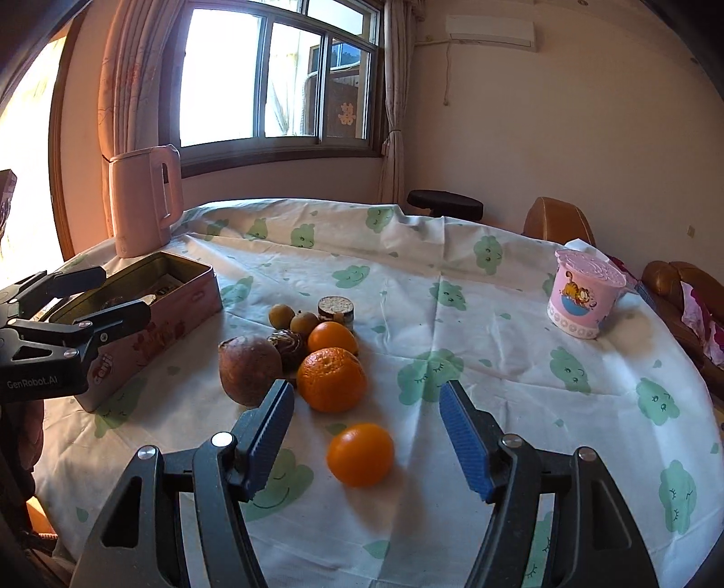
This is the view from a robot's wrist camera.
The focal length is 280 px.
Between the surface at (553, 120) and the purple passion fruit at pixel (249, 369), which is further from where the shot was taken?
surface at (553, 120)
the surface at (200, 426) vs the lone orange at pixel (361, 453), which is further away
surface at (200, 426)
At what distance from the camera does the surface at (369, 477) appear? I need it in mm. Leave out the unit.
126
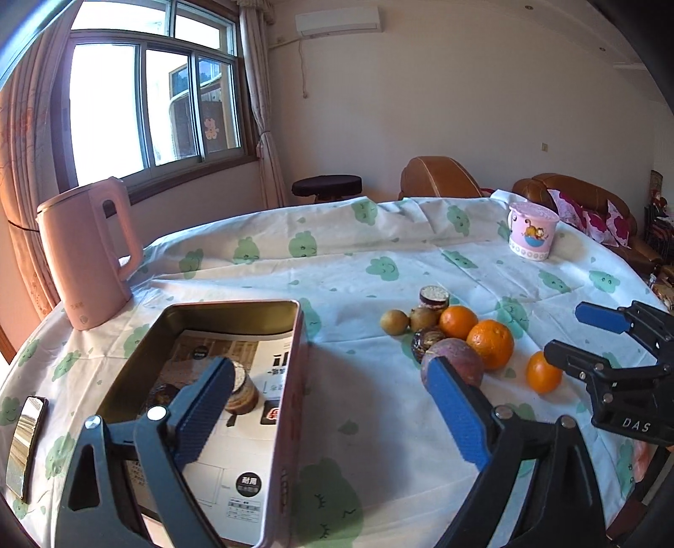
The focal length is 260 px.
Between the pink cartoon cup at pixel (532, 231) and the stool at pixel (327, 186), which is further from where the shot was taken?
stool
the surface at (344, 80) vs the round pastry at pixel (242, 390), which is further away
surface at (344, 80)
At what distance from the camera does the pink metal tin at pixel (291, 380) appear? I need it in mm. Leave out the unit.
160
